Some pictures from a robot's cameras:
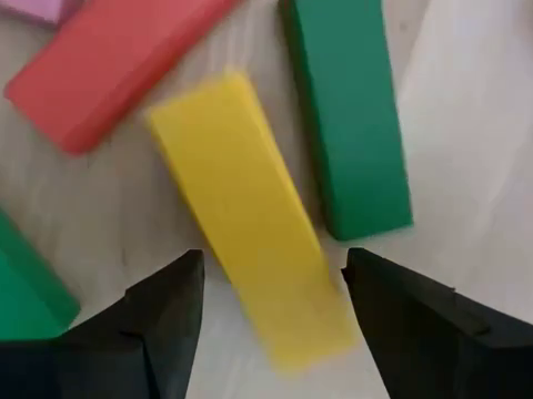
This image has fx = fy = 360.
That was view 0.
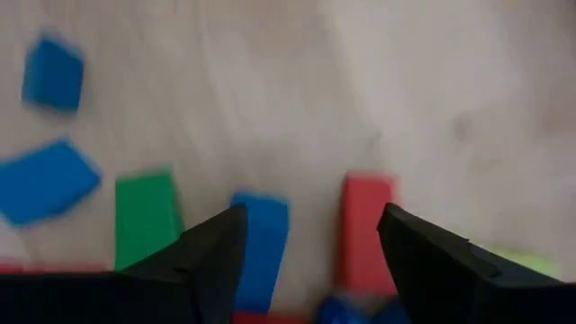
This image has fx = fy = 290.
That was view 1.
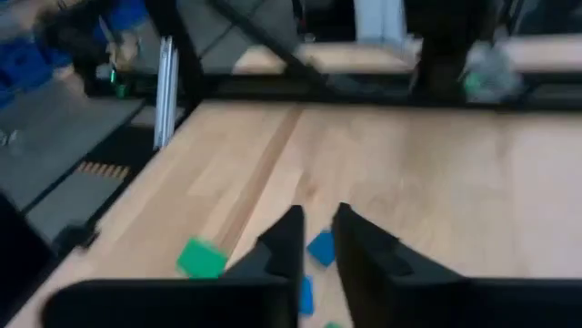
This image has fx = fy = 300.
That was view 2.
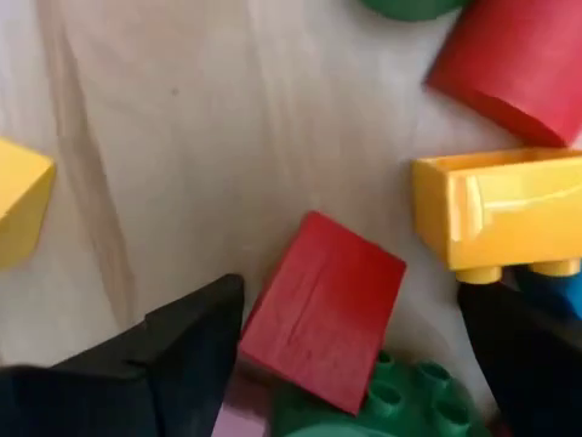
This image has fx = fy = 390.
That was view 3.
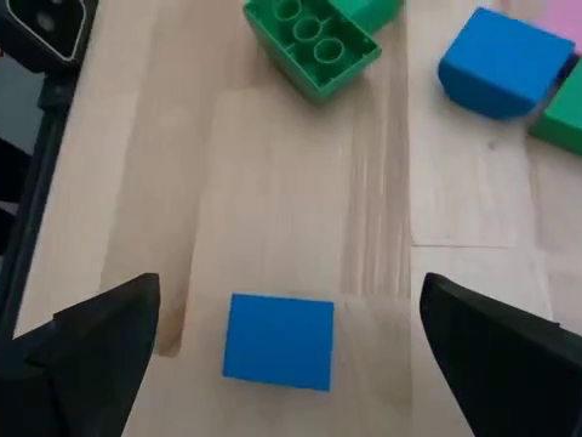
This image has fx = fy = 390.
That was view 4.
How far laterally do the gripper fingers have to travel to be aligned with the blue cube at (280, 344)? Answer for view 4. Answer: 0.2 cm to the left
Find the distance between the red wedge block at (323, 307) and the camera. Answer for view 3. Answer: 8.8 cm
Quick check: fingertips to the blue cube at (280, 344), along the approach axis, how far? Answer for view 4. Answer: 1.9 cm
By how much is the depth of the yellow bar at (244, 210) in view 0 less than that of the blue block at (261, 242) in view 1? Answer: 4.1 cm
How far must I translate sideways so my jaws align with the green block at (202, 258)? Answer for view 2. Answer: 9.2 cm to the left
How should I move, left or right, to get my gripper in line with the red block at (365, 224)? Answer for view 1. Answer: right
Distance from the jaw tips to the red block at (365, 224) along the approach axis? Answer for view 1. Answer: 3.2 cm
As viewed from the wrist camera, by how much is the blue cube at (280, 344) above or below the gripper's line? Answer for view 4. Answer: 3.4 cm down
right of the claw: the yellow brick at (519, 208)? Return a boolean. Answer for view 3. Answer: true
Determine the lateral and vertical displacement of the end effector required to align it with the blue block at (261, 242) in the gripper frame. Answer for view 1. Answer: 2.4 cm to the left, 2.7 cm down
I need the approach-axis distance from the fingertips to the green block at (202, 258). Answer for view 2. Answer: 12.3 cm
